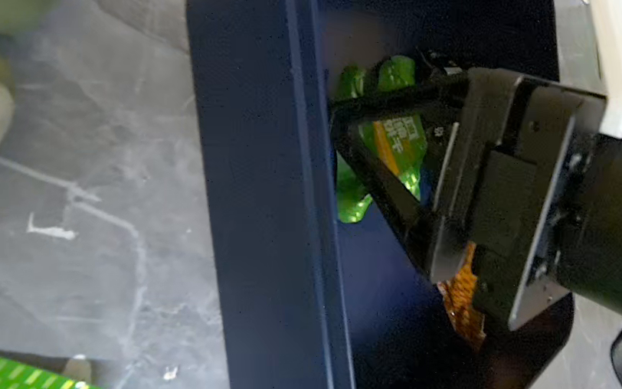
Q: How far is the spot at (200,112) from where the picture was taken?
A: 0.178 m
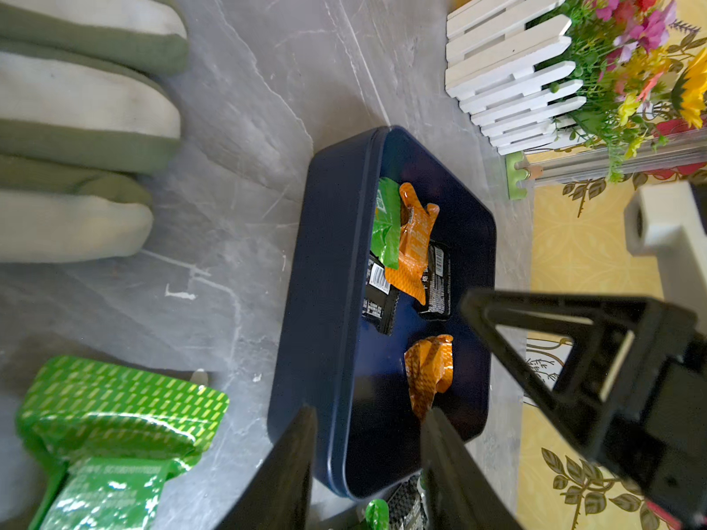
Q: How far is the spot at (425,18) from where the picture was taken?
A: 0.306 m
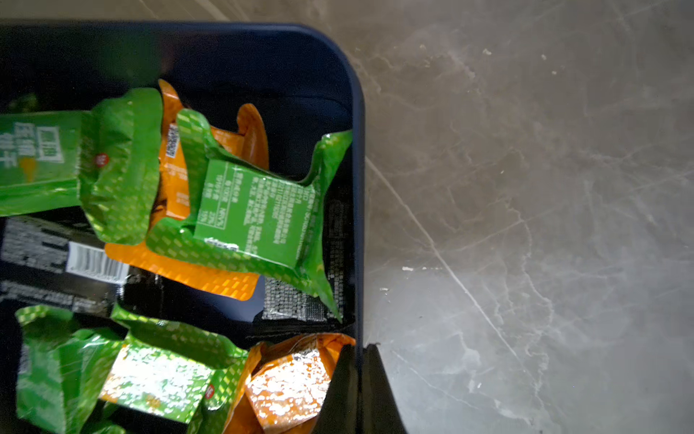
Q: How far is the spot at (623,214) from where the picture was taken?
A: 0.135 m
